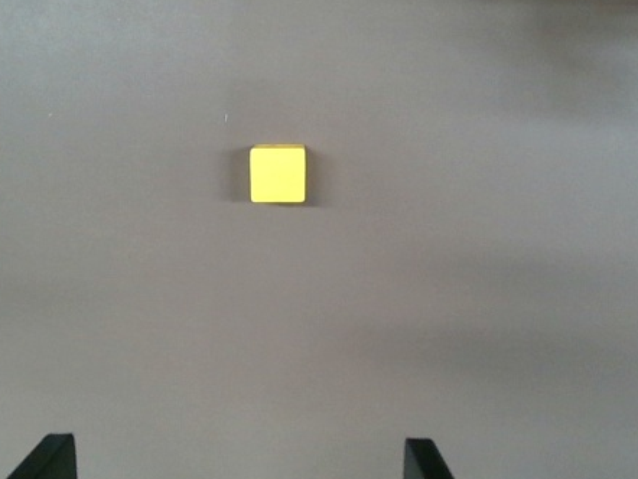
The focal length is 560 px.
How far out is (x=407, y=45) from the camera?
0.53 meters

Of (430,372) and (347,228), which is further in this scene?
(430,372)

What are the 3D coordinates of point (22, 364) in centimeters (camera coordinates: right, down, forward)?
(-32.7, 13.8, 59.1)

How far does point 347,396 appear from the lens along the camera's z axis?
2.001 feet

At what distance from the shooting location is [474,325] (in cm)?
59.6

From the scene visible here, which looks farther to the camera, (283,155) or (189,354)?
(189,354)

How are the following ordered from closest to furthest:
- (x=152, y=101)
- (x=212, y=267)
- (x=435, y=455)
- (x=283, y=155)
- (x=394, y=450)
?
(x=435, y=455) < (x=283, y=155) < (x=152, y=101) < (x=212, y=267) < (x=394, y=450)

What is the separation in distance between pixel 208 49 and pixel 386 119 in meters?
0.18

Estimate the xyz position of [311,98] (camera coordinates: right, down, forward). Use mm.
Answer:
(-8, -135, 539)

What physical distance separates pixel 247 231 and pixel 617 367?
1.375ft

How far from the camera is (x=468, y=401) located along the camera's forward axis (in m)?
0.61

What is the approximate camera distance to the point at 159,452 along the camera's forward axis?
24.40 inches

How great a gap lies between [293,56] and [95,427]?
17.92 inches

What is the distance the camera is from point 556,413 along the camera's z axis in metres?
0.62

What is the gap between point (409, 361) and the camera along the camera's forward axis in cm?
60.3

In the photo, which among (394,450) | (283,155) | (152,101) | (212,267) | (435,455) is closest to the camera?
(435,455)

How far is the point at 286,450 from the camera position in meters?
0.62

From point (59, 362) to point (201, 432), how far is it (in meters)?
0.17

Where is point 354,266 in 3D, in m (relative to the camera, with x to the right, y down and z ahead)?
(0.035, 0.028, 0.578)

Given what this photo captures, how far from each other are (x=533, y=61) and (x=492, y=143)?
0.08m

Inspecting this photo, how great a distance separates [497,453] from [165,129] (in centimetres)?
50.1

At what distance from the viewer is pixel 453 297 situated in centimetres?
58.9

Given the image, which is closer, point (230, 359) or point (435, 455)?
point (435, 455)
